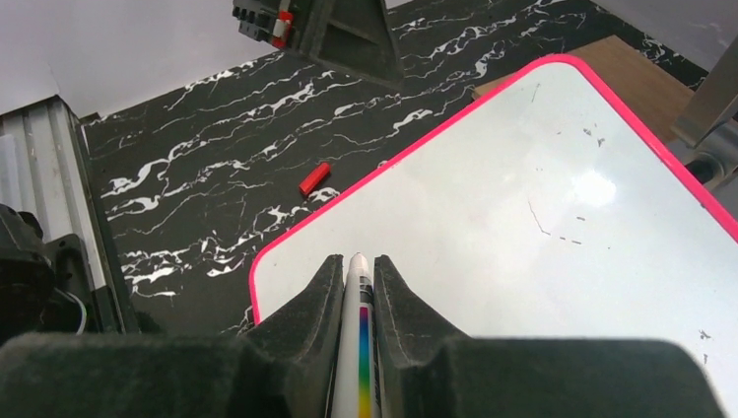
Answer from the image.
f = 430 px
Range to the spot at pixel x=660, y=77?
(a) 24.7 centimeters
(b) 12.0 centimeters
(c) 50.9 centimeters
(c)
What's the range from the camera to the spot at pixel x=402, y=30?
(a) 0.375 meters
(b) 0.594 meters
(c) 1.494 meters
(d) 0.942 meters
(b)
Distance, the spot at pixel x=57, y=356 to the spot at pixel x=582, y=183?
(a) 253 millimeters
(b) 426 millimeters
(a)
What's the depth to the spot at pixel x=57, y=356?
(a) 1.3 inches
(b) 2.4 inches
(a)
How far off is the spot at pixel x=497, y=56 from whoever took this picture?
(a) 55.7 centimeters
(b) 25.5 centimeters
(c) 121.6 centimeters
(a)
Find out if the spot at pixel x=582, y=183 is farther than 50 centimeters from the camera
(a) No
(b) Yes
(a)
